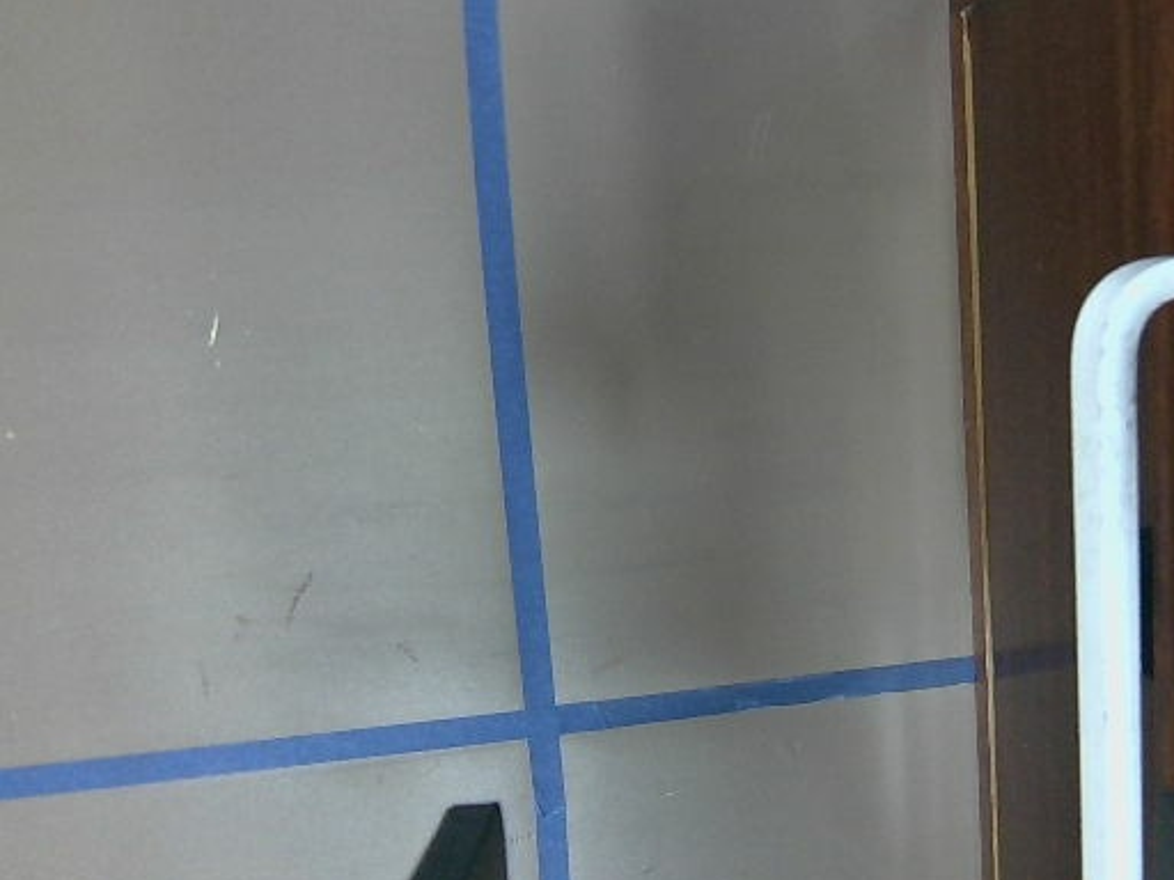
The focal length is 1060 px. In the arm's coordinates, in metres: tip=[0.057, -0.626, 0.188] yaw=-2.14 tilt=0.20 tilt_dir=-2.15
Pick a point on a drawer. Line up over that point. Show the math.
Drawer: pixel (1044, 461)
Spot straight below the gripper: (667, 550)
Offset right in the image ~ 0.105 m
Offset up in the image ~ 0.031 m
Image right, in the arm's axes = (cos(yaw), sin(yaw)) = (cos(-2.14), sin(-2.14)) = (-0.539, -0.842)
Image up, in the arm's axes = (-sin(yaw), cos(yaw)) = (0.842, -0.539)
Move = offset right * image right + offset up * image up = 0.105 * (-0.539, -0.842) + 0.031 * (0.842, -0.539) = (-0.030, -0.105) m
Target = tip + move = (0.057, -0.626) + (-0.030, -0.105) = (0.027, -0.731) m
Length of the move = sqrt((-0.030)**2 + (-0.105)**2) = 0.109 m
Already lined up (within 0.02 m)? 0.109 >= 0.02, so no
